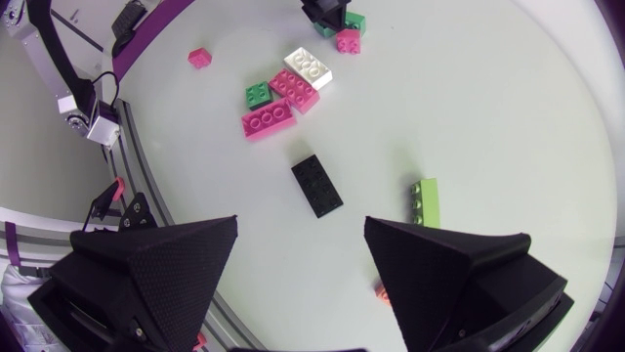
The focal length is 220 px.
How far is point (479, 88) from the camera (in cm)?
23.2
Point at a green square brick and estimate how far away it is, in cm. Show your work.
Position in the image: (259, 97)
Opposite edges: (246, 100), (270, 91)
Apparent span = √((270 − 246)² + (100 − 91)²) = 26 px
Actual span ≈ 3.4 cm
Depth = focal length × actual span / apparent span = 220 × 3.4 / 26 = 28.8 cm
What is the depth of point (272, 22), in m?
0.34
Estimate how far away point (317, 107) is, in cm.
27.7
